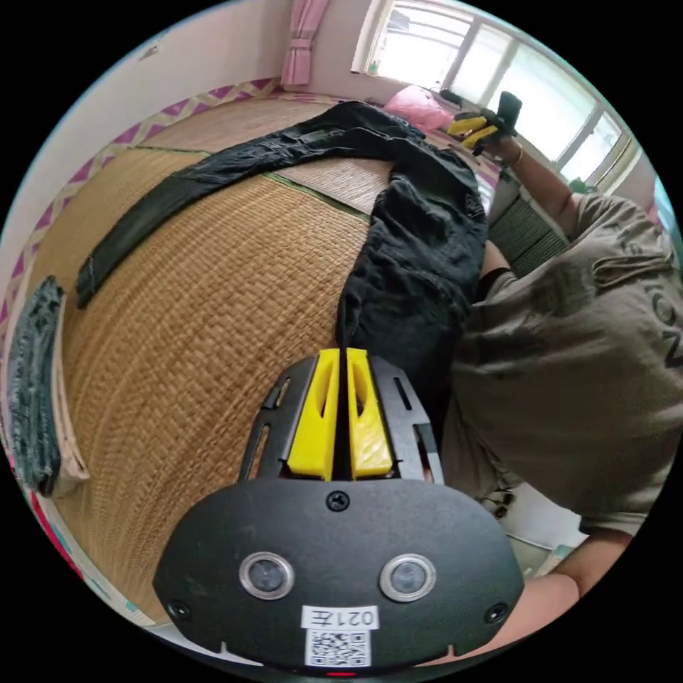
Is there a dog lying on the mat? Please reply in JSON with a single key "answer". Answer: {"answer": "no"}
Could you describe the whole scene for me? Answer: A person in a grayish-brown T-shirt is handling a pair of dark pants laid out on a woven straw surface, using black grippers with yellow jaws. Some folded clothes sit off to the left. Bright windows and a pink curtain are in the background.
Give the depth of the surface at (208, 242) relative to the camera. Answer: 22.2 centimeters
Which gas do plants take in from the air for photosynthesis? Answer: Carbon dioxide
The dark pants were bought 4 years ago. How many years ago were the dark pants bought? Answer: The dark pants were bought 4 years ago.
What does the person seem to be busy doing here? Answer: Folding clothes
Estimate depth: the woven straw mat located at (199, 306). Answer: 19.2 centimeters
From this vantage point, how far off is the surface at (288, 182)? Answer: 29.0 centimeters
